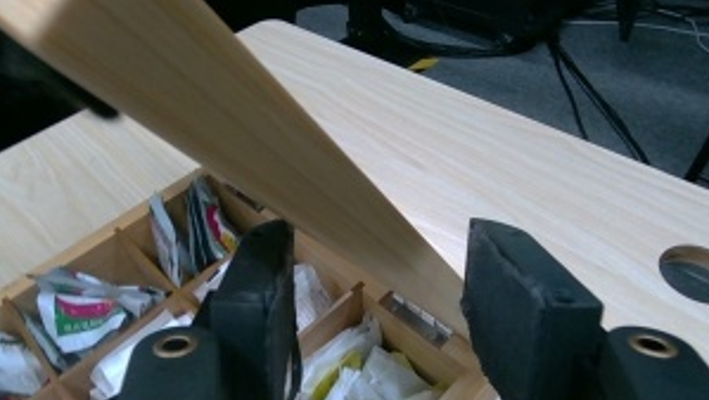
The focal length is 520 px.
Input: Tell me: the spot at pixel (10, 211) or the spot at pixel (489, 55), which is nearer the camera?
Output: the spot at pixel (10, 211)
Input: Does the lid at (226, 95) lie beyond 8.5 cm of the camera? Return a boolean.
Output: false
Input: Could you estimate how far the spot at pixel (631, 176) is from the camera?
Output: around 41.7 cm
Input: camera to the spot at pixel (553, 294) distance pls
Output: around 7.1 cm
Input: What's the distance from my viewpoint to the spot at pixel (470, 197)?
Output: around 41.1 cm
